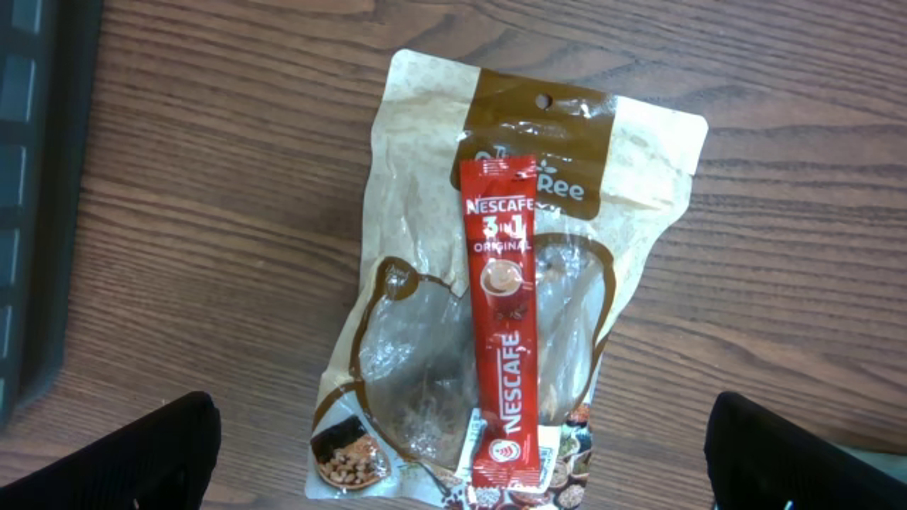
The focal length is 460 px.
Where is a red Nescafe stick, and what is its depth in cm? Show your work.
Location: (496, 179)
Opposite edges: (473, 322), (534, 322)
Size in pixels = 534 - 473 = 61 px
Actual size ≈ 2.7 cm
Depth = focal length * actual size / size in pixels = 460 * 2.7 / 61 = 20.4 cm
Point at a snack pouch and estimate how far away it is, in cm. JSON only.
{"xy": [612, 146], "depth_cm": 21.7}
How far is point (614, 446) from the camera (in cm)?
25.4
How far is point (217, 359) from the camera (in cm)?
25.6
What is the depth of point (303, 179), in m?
0.238
